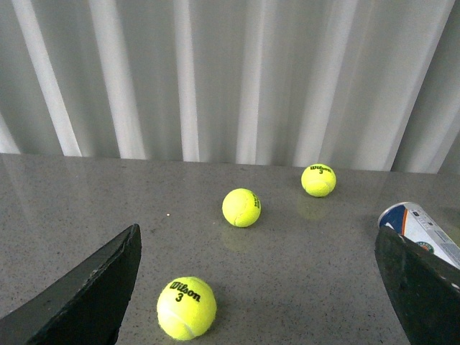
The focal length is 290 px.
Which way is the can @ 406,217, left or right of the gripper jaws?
right
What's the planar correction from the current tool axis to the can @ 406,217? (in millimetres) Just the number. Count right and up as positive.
232, -172
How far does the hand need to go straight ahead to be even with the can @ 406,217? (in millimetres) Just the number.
229
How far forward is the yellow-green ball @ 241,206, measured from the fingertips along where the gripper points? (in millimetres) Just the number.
314
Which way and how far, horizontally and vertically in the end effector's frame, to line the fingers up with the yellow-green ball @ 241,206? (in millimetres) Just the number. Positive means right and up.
12, -214
